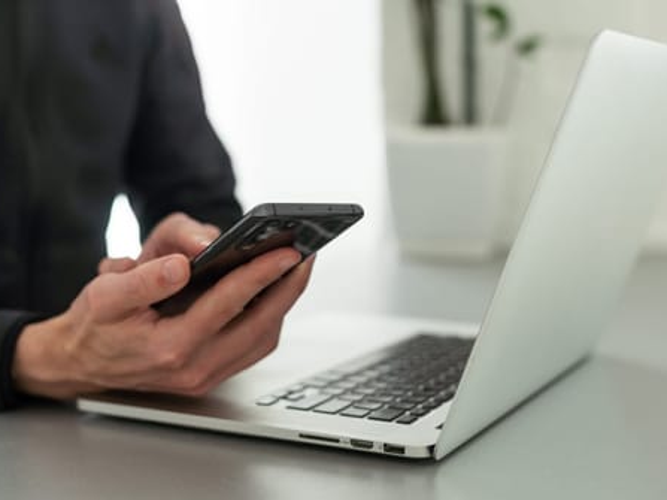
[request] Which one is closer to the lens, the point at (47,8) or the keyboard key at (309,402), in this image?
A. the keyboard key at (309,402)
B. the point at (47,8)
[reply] A
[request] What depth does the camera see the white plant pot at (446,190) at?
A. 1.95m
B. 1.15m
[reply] A
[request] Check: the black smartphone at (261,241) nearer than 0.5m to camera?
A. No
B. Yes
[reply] A
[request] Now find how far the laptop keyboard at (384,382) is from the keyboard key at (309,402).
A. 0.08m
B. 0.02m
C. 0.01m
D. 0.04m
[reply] A
